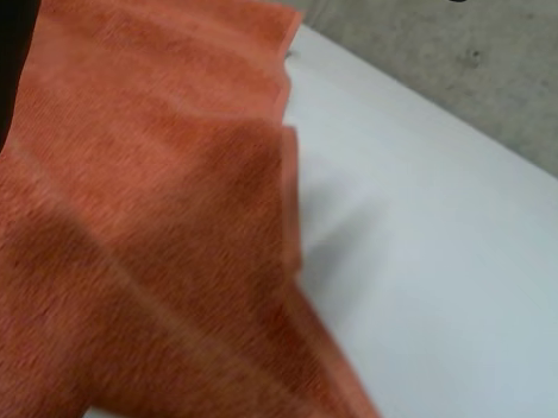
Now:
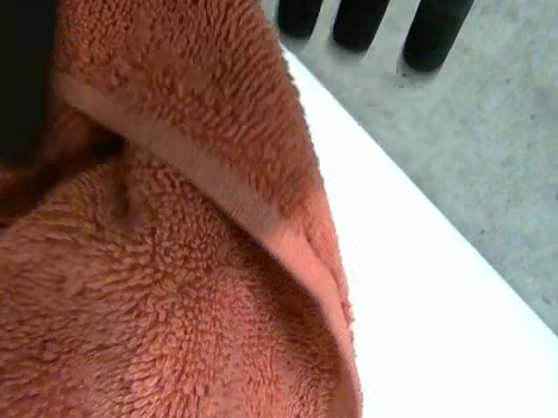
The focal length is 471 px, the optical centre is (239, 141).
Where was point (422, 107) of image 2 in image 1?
[501, 79]
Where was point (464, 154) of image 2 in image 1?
[555, 112]
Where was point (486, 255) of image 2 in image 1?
out of view
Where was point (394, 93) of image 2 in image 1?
[470, 73]
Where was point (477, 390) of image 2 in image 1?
out of view
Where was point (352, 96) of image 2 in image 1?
[431, 85]
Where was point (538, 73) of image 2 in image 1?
out of view
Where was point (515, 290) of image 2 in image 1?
out of view
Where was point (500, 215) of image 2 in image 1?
out of view
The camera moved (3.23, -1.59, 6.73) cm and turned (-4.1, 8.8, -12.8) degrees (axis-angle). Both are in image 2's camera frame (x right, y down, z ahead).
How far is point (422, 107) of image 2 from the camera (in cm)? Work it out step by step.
Match in image 1: (501, 79)
Lens distortion: small
Without the rotation = (501, 79) rotated by (4.1, -8.8, 12.8) degrees = (425, 99)
Disparity in y = 99 − 107 = -8 px, too small to triangulate
Depth ≈ 52.9 cm
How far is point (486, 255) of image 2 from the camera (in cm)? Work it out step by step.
Match in image 1: out of view, so can't triangulate
Depth ≈ 52.4 cm
